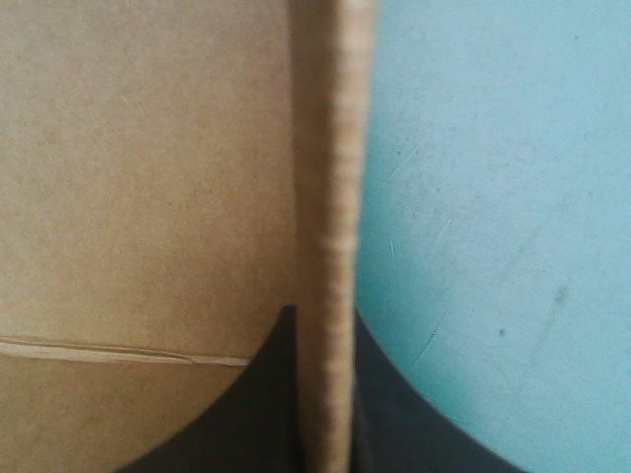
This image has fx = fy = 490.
**Along the viewing direction, how far away is the point at (528, 96)?**
281 mm.

**Find the depth of the point at (513, 337).**
276 mm.

**Tell me how far into the scene the point at (278, 383) sits, measured from the camera.**
83 mm.

**Tell me the distance from the camera to the point at (525, 353).**
274 mm.

**Quick one: depth of the point at (605, 100)?**
275 mm.

